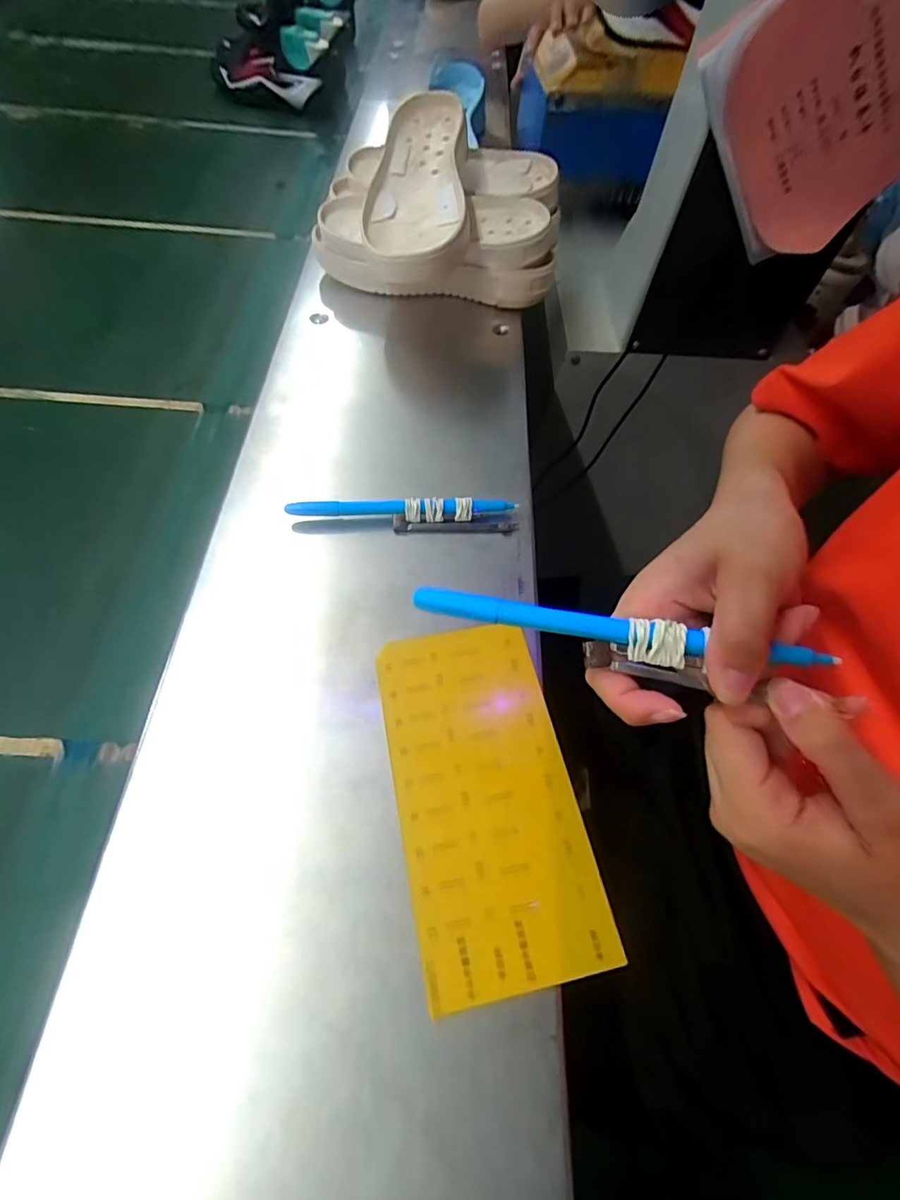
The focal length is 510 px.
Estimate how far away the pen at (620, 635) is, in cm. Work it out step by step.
Opposite edges: (416, 590), (827, 667)
Real size parallel to the image plane ≈ 17.5 cm
Size in the image = √((827 − 416)² + (667 − 590)²) = 418 px
Distance = focal length × real size / size in the image = 510 × 17.5 / 418 = 21.4 cm
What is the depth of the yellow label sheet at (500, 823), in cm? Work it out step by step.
Opposite edges: (433, 634), (530, 995)
Real size parallel to the image plane ≈ 21.2 cm
Size in the image = √((530 − 433)² + (995 − 634)²) = 374 px
Distance = focal length × real size / size in the image = 510 × 21.2 / 374 = 28.9 cm
